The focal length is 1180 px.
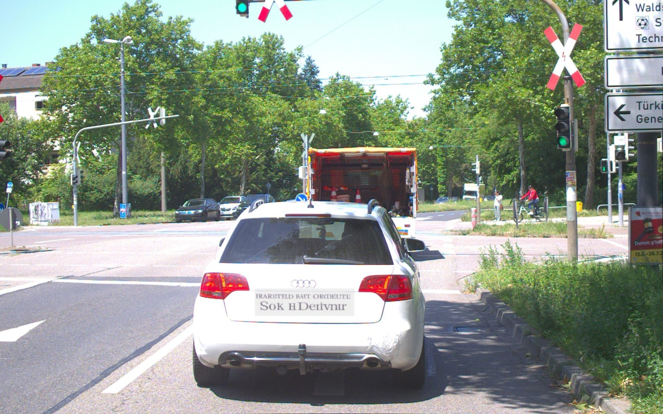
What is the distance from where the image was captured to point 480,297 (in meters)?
17.1

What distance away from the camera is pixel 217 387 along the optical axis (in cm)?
871

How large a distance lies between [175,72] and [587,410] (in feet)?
224

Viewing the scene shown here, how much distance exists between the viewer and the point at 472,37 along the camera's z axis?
223ft

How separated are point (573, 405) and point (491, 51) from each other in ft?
202

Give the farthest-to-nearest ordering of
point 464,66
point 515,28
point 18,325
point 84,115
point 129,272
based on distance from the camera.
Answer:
point 84,115 > point 464,66 > point 515,28 > point 129,272 > point 18,325

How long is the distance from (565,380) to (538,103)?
177 ft

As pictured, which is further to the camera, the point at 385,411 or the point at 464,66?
the point at 464,66

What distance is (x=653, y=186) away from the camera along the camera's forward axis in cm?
6534

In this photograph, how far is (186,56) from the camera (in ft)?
253

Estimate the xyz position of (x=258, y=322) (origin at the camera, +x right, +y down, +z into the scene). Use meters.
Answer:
(-0.48, 0.81, 8.05)

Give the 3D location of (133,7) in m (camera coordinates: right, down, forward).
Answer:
(-12.61, -12.52, 76.10)

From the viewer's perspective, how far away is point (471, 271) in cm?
2190

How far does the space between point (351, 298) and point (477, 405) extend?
1.28m

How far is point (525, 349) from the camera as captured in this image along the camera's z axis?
11608mm

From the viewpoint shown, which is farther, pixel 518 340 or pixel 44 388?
pixel 518 340

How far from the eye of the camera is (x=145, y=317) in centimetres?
1425

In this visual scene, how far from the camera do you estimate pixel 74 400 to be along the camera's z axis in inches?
338

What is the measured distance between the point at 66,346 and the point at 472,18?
6084cm

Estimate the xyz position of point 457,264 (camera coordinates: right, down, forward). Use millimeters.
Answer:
(2574, 1230, 23854)

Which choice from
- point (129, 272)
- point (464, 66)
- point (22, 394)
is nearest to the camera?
point (22, 394)

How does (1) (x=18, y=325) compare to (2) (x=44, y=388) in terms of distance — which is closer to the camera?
(2) (x=44, y=388)

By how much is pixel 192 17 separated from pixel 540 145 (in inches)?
952
